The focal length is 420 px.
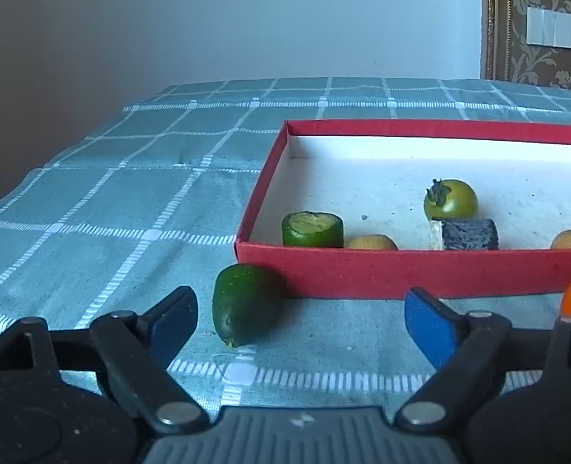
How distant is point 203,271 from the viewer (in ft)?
0.78

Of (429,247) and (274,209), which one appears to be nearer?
(429,247)

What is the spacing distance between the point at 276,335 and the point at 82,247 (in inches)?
6.17

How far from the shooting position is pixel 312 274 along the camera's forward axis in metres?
0.20

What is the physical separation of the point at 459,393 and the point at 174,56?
0.87m

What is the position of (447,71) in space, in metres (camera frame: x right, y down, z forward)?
(0.368, -0.359, 0.847)

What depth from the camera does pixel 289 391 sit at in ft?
0.54

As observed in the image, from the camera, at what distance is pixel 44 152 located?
2.826ft

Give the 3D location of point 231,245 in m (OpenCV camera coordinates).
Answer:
(-0.034, 0.009, 0.260)

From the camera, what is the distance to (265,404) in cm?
15.9

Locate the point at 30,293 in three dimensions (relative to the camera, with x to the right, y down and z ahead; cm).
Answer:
(-15.7, 4.1, 22.1)

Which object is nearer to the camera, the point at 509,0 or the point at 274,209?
the point at 274,209

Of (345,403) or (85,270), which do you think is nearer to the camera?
(345,403)

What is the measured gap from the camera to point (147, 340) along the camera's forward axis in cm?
10.6

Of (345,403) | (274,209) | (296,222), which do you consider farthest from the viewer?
(274,209)

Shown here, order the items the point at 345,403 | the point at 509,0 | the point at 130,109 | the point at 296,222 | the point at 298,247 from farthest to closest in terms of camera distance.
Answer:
the point at 509,0 > the point at 130,109 > the point at 296,222 > the point at 298,247 > the point at 345,403

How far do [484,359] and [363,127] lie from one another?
0.29m

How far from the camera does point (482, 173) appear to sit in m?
0.31

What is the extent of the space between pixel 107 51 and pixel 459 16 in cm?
77.7

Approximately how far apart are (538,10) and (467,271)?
89.5 cm

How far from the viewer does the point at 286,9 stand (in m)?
0.77

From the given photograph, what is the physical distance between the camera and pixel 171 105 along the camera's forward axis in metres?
0.56

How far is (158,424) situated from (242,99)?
20.66 inches
